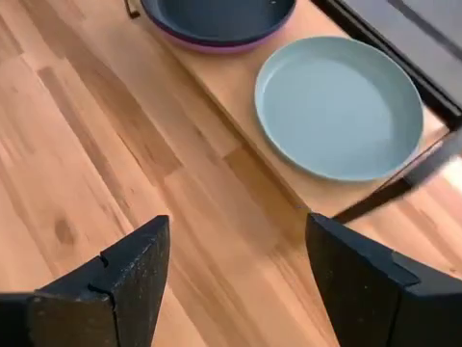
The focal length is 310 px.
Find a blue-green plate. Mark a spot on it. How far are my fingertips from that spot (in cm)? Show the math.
Where the fingertips would meet: at (240, 228), depth ~ 10.9 cm
Blue-green plate: at (338, 106), depth ~ 35.9 cm
Ahead = object depth - fingertip depth = 35.9 - 10.9 = 25.0 cm
Right of the fingertips ~ 13.7 cm
Down from the fingertips ~ -9.7 cm
Total distance = sqrt(ahead**2 + right**2 + down**2) = sqrt(25.0**2 + 13.7**2 + (-9.7)**2) = 30.1 cm
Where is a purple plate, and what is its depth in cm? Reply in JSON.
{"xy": [223, 49], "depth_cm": 36.8}
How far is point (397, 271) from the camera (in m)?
0.066
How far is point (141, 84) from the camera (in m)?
0.420
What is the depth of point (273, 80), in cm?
37.0
